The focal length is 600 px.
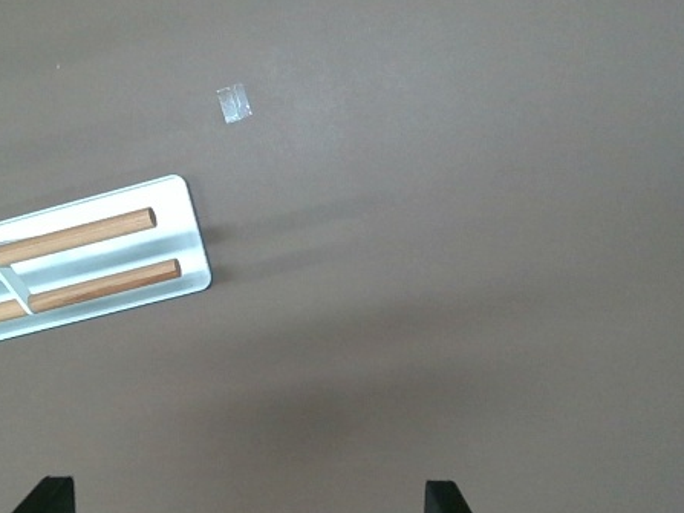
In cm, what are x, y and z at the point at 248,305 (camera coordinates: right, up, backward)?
(-8.5, -4.4, -53.1)

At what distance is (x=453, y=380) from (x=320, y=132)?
25.0cm

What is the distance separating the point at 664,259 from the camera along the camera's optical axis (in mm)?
537

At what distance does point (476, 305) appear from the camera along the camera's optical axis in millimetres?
536

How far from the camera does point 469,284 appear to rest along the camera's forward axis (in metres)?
0.534

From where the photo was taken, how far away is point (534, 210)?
20.87 inches

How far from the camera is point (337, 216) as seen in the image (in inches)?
20.71

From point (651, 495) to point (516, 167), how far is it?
32.2 centimetres

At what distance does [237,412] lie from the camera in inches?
21.23

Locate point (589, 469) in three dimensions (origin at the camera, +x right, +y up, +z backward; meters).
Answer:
(0.223, -0.193, -0.552)

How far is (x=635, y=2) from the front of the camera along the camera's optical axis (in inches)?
20.35

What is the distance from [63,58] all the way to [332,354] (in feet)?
1.169

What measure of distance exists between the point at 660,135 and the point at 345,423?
0.369 meters

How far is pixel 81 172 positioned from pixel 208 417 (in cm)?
25.2

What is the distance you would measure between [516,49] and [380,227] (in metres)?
0.188

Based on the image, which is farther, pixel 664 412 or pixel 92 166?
pixel 664 412

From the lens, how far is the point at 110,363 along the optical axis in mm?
532

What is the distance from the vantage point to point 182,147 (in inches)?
20.33

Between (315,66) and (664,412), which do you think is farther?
(664,412)

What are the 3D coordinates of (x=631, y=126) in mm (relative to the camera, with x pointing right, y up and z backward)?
(244, 110, -526)
